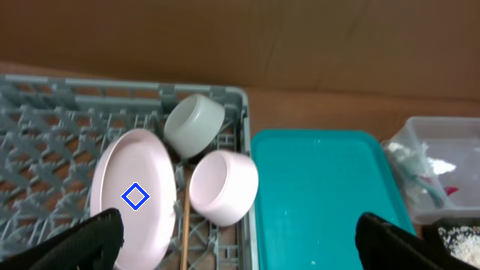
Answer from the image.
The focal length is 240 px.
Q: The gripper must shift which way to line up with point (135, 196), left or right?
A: Going by the photo, left.
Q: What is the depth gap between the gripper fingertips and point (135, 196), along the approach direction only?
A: It's 19.1cm.
